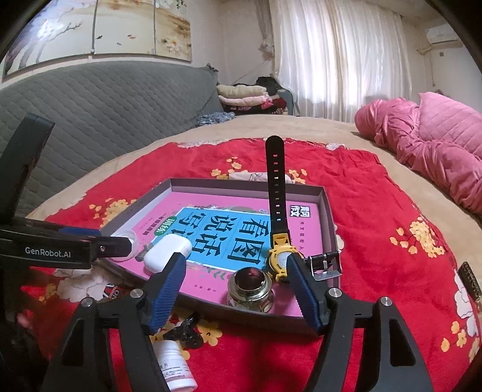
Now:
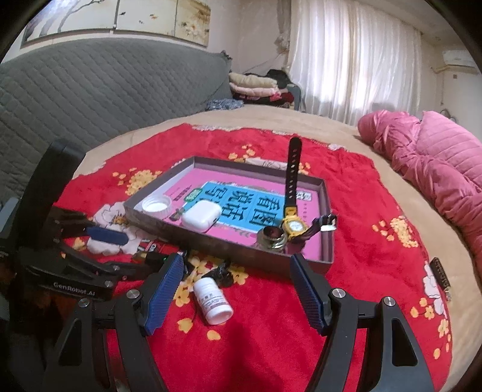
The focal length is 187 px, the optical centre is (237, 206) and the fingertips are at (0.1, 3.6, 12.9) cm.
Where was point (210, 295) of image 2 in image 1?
[166, 365]
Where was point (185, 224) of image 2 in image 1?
[147, 267]
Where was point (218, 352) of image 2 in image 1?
out of view
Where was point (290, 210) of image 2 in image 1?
[280, 237]
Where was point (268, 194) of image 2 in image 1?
[255, 215]
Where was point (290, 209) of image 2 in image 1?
[279, 236]
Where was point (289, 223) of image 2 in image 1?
[278, 256]
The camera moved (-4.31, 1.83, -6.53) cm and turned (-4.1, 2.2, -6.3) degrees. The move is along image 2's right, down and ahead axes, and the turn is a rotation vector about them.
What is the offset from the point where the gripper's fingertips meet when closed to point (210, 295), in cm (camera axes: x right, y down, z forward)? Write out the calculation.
Same point in image 1: (166, 365)
Lens distortion: too large to triangulate
Estimated depth ≈ 16.3 cm
Right of the camera ≈ -2.6 cm
Down from the camera ≈ 8.5 cm
Offset = (right, down, depth) − fingertips = (-2.6, 8.5, 16.3) − (0.1, 3.6, 12.9) = (-2.7, 4.9, 3.4) cm
Would closing now pinch that exact spot? no
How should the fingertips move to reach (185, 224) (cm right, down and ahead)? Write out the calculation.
Same point in image 1: (147, 267)
Lens distortion: too large to triangulate
Estimated depth ≈ 25.1 cm
Right of the camera ≈ -7.2 cm
Down from the camera ≈ 2.4 cm
Offset = (right, down, depth) − fingertips = (-7.2, 2.4, 25.1) − (0.1, 3.6, 12.9) = (-7.3, -1.2, 12.2) cm
Would closing now pinch that exact spot? no
